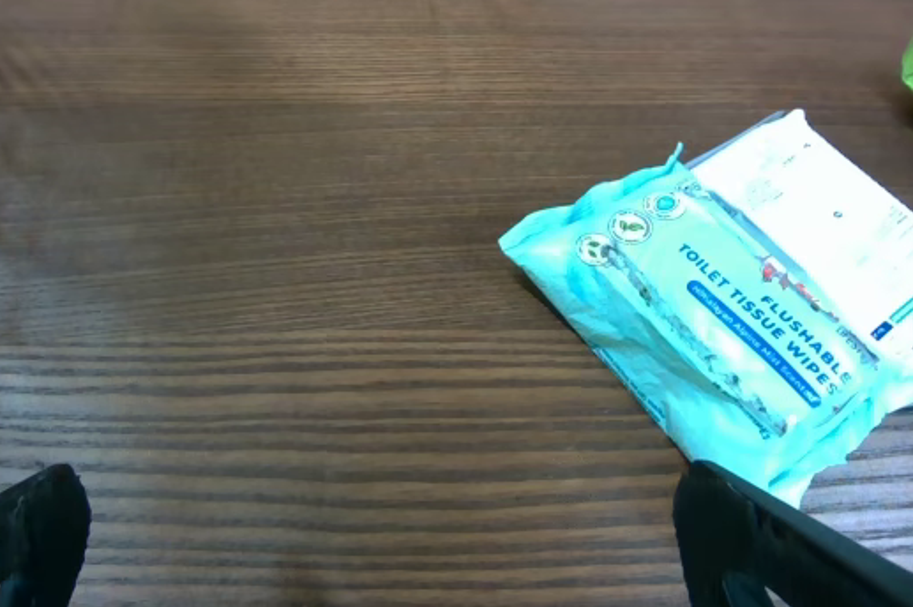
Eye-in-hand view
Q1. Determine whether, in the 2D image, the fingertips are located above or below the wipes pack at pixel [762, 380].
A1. below

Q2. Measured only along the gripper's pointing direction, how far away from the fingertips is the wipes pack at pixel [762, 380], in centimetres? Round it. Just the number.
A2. 7

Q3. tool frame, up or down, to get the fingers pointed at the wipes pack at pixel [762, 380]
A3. down

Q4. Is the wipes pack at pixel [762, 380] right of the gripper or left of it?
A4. right

